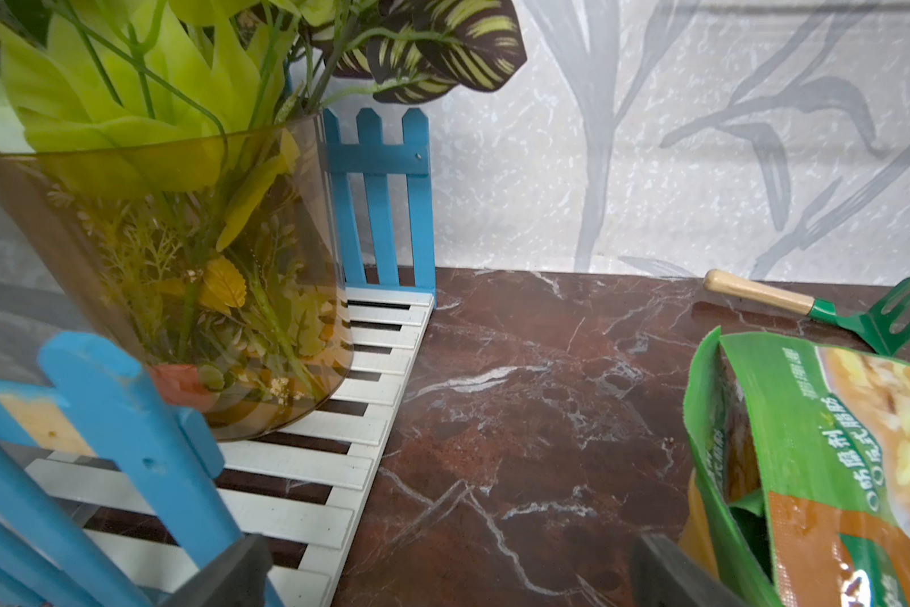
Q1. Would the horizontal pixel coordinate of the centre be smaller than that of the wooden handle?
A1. yes

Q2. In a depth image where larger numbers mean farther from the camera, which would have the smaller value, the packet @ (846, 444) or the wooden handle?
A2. the packet

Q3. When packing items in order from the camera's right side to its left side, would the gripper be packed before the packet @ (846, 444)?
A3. no

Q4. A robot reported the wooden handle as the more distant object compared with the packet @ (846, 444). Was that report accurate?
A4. yes

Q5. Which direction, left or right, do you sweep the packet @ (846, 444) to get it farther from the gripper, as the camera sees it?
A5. right

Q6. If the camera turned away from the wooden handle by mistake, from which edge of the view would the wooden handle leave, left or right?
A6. right

